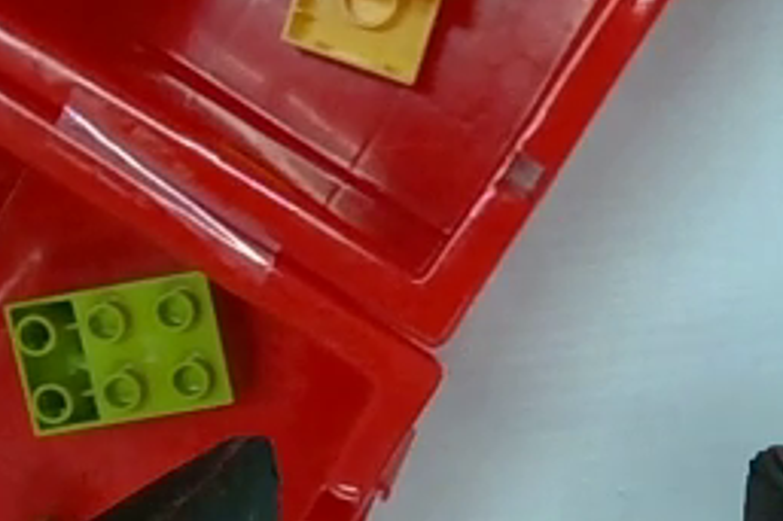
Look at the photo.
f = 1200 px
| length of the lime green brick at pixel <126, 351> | 5 cm. |
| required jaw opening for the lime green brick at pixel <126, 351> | 3 cm. |
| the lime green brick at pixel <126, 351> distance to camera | 27 cm. |
